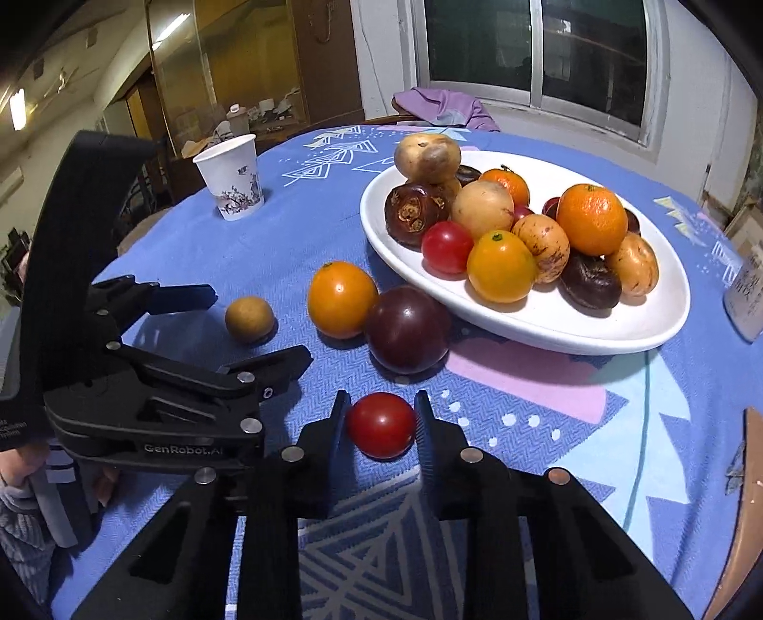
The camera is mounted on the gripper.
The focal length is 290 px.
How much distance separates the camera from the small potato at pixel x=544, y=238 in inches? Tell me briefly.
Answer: Roughly 5.3 in from the viewpoint.
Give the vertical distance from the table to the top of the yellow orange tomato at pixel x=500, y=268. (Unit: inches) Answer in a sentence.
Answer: It reaches 1.8 in.
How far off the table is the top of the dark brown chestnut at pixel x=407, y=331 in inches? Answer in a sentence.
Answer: Its top is 1.5 in up.
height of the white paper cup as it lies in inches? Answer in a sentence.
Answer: It stands 3.1 in high.
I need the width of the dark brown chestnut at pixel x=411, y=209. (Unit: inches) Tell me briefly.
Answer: Looks like 1.6 in.
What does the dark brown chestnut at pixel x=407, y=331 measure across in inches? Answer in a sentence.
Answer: It's about 1.5 in across.
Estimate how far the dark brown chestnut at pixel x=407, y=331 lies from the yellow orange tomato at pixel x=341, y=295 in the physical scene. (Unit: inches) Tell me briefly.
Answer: Roughly 1.5 in.
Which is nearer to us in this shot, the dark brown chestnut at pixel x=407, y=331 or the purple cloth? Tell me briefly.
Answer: Going with the dark brown chestnut.
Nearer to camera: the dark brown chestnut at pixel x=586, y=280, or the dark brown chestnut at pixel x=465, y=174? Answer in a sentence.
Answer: The dark brown chestnut at pixel x=586, y=280 is the nearer one.
